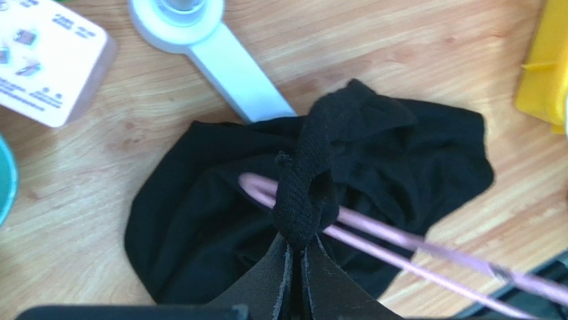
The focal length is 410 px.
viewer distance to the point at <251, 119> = 29 centimeters.
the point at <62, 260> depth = 28 centimeters.
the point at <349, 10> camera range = 33 centimeters.
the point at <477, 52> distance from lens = 37 centimeters.
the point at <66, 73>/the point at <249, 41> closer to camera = The point at <66, 73>.
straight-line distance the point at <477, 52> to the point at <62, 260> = 38 centimeters.
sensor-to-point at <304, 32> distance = 32 centimeters.
